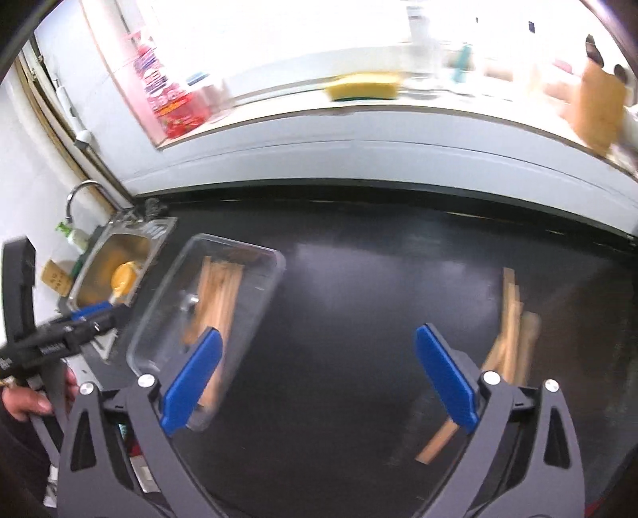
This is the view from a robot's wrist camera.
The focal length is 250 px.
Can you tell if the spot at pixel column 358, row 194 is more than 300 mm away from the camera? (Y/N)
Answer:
Y
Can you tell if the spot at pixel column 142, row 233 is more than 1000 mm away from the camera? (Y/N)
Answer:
N
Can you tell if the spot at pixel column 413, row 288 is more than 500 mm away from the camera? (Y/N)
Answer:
N
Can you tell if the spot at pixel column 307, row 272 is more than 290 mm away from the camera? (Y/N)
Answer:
Y
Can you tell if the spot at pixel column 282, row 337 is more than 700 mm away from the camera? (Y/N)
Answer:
N
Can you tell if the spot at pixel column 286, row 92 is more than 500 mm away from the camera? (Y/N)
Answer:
N
